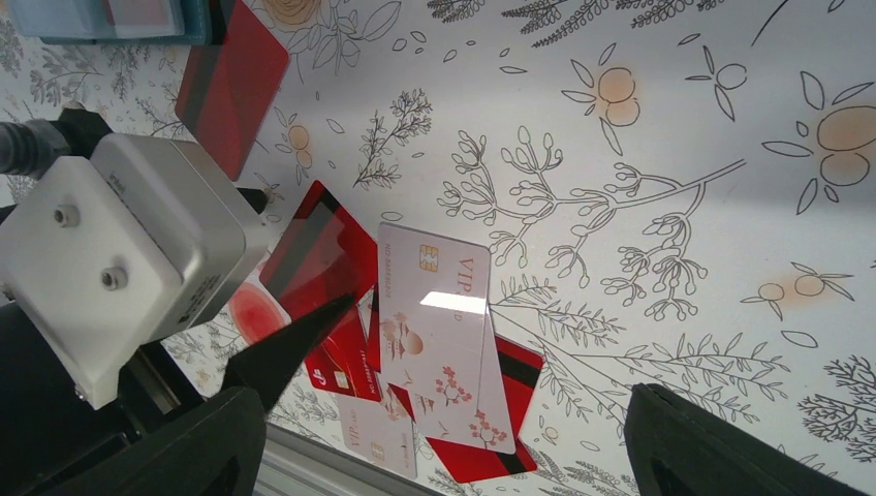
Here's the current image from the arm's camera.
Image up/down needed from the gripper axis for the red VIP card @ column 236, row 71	up
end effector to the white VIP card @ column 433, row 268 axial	9.8 cm
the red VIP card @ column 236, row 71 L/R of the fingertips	left
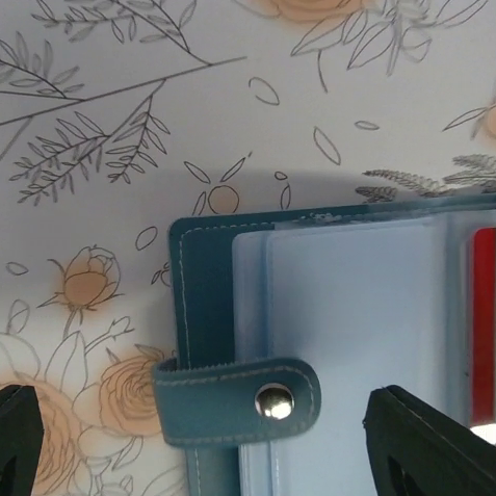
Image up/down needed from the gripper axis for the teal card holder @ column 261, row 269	up
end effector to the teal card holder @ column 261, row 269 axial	2.8 cm
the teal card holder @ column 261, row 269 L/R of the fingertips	right
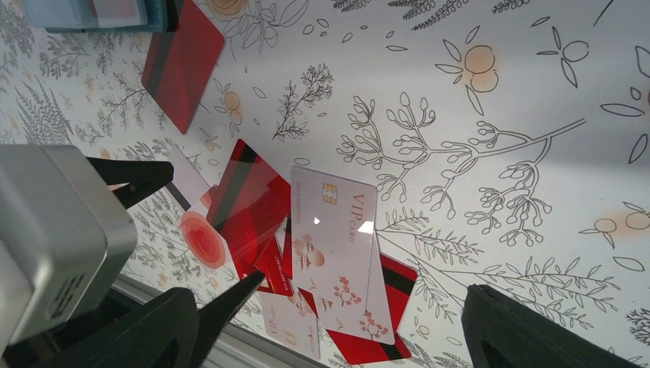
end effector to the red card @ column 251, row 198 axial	12.5 cm
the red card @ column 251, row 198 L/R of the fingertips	left
